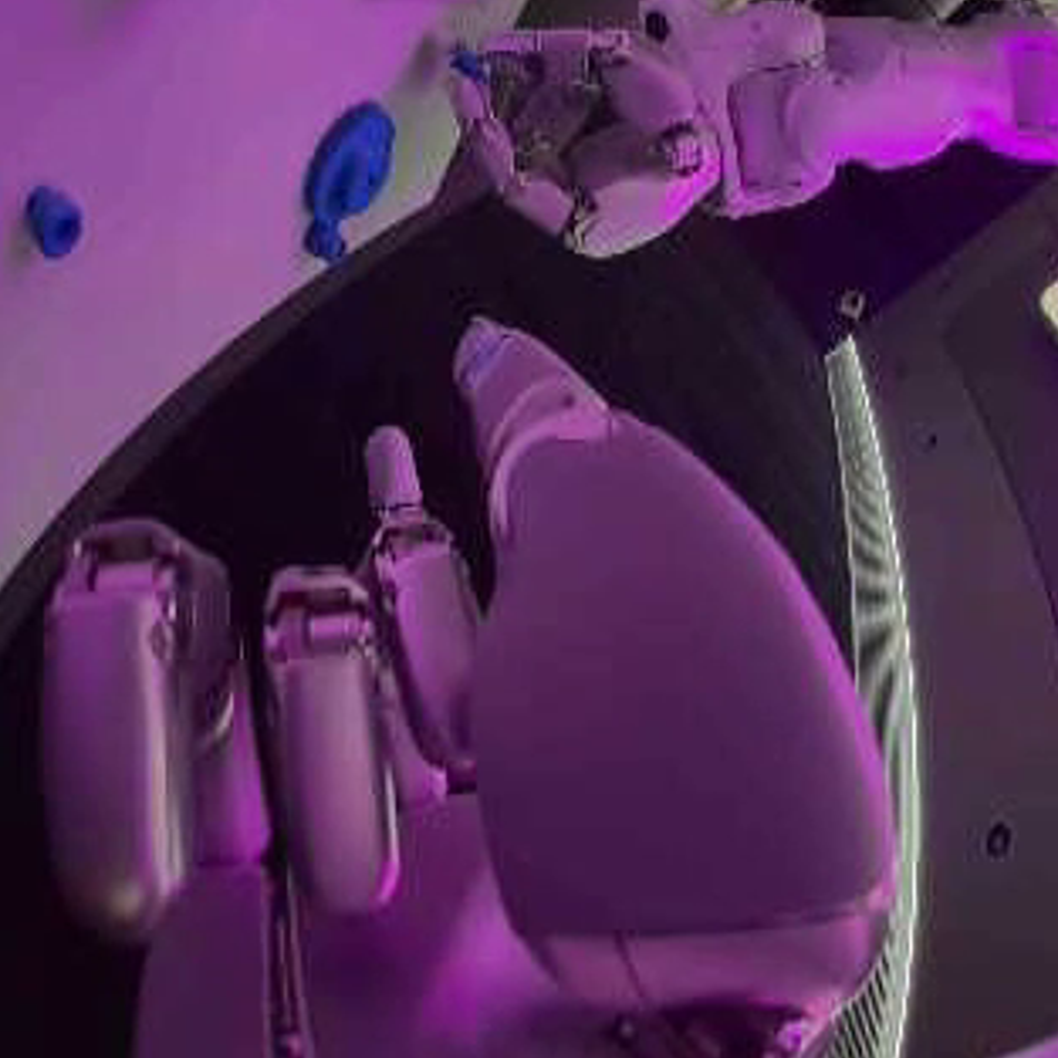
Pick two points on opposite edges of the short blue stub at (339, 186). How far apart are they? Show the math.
Actual size ≈ 7.7 cm
Edge pixels: (308, 249), (379, 107)
Apparent size = √((379 − 308)² + (249 − 107)²) = 159 px
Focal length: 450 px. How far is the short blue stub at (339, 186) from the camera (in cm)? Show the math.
Depth = focal length × actual size ÷ apparent size = 450 × 7.7 ÷ 159 = 21.8 cm
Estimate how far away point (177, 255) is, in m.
0.15
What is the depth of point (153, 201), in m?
0.12
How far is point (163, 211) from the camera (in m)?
0.13
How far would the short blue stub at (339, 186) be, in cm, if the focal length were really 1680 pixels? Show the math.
Depth = focal length × actual size ÷ apparent size = 1680 × 7.7 ÷ 159 = 81.4 cm
